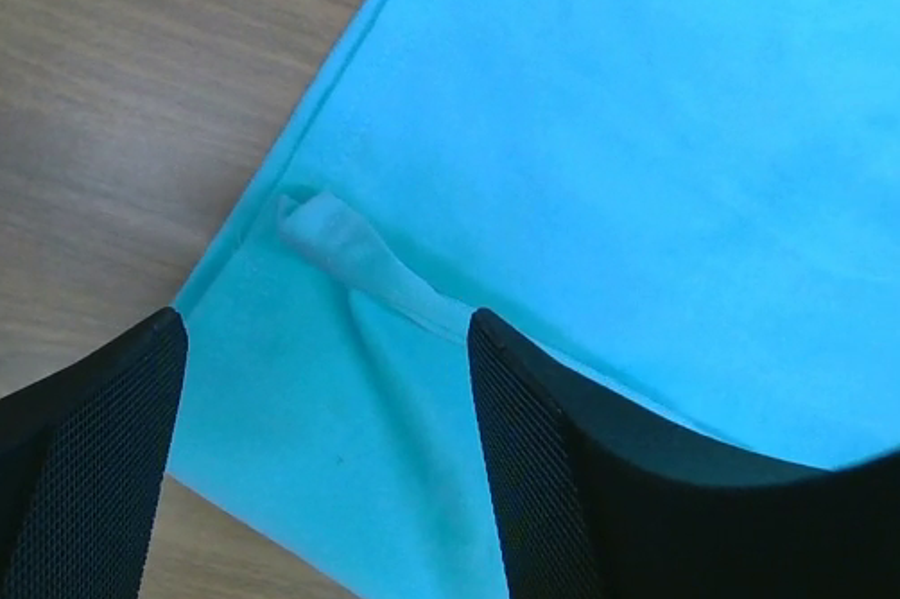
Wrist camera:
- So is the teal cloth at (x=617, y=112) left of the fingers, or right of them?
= right
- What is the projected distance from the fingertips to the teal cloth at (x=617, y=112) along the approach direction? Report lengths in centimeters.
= 10.5
